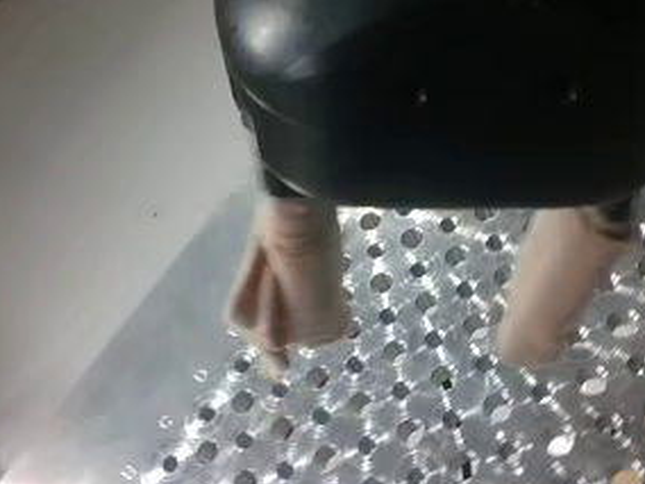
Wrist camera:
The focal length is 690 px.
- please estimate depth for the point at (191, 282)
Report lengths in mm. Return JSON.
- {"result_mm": 282}
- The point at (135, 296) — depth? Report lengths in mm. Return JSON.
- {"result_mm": 1283}
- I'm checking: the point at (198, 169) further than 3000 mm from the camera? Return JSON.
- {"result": false}
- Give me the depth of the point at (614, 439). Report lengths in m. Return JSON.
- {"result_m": 0.182}
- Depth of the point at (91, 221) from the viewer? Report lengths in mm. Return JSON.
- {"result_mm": 1450}
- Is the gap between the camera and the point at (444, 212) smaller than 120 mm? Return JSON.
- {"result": false}
